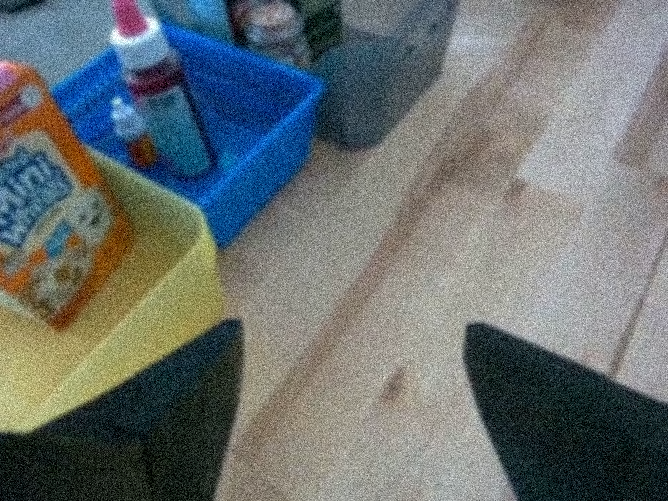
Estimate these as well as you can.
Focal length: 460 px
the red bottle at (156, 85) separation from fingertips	20.5 centimeters
